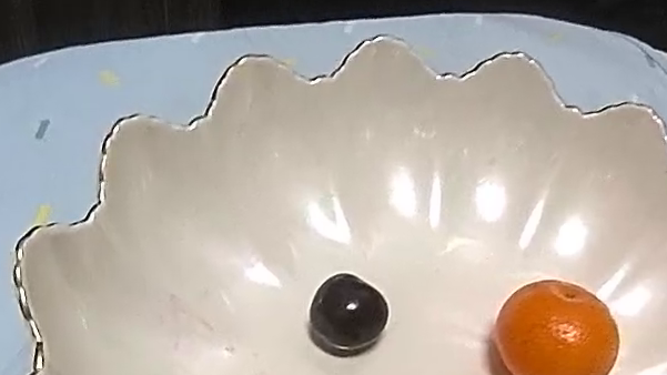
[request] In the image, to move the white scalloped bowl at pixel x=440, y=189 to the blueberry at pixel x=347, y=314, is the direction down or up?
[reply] down
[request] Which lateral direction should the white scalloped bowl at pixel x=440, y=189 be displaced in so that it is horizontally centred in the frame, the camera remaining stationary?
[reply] left
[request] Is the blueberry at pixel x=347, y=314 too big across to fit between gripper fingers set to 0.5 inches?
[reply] yes
